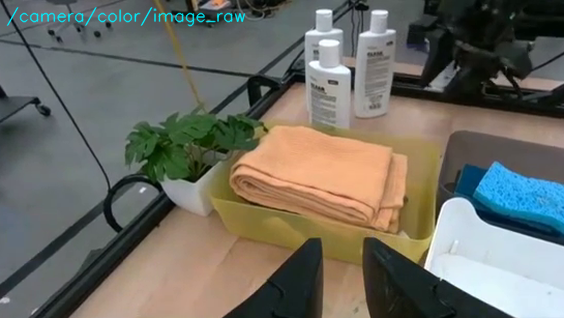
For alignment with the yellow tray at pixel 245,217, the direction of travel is left.
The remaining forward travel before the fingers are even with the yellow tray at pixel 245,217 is 10.1 in.
